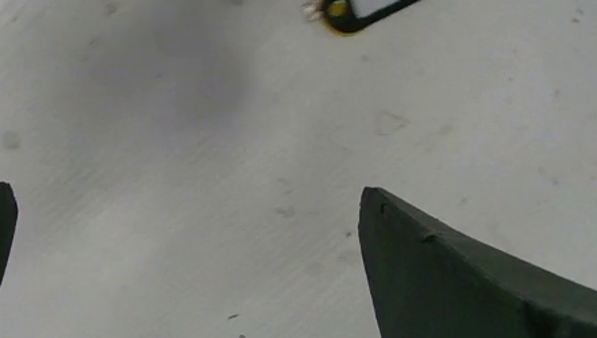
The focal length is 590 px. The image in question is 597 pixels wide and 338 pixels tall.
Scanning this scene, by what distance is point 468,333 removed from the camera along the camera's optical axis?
0.094 metres

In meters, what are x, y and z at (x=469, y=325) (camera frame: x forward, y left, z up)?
(0.093, -0.025, -0.023)

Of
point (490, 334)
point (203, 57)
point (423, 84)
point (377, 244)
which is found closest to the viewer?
point (490, 334)

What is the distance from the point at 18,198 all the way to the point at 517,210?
20.6cm

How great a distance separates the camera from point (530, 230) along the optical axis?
0.274 m

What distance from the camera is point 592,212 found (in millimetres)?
280

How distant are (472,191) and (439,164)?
21mm

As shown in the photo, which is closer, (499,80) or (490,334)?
(490,334)

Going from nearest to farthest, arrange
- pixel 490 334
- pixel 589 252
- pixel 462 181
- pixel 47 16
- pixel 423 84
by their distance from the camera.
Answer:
pixel 490 334, pixel 47 16, pixel 423 84, pixel 462 181, pixel 589 252

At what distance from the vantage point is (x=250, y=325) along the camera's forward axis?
0.255 m

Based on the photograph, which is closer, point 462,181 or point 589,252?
point 462,181

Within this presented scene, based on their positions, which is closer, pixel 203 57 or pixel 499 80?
pixel 203 57

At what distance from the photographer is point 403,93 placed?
0.764 ft

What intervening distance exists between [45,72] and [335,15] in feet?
0.345

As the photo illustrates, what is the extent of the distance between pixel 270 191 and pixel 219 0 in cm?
7.7

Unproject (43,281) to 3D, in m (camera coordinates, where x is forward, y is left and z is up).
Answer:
(0.222, 0.101, -0.045)

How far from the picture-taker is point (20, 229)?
21.1 centimetres

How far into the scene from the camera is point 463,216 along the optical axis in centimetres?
26.2

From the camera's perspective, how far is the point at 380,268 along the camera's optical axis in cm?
13.8

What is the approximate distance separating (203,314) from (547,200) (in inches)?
6.10

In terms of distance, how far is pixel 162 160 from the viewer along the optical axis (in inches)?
8.52

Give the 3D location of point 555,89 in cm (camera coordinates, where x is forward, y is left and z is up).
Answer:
(25.0, -10.1, 3.2)
